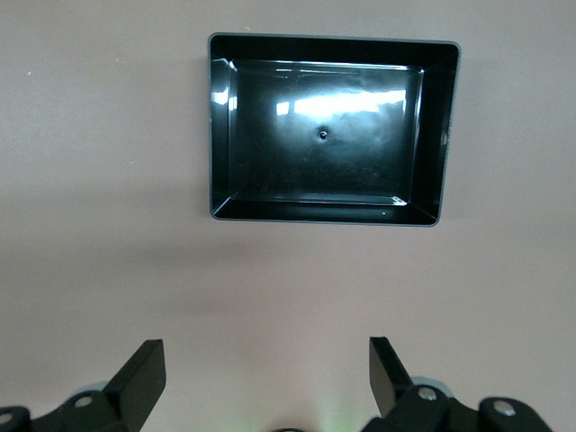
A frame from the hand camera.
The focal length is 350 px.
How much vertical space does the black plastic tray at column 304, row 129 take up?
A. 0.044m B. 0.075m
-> B.
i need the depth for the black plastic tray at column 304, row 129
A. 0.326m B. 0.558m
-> B.
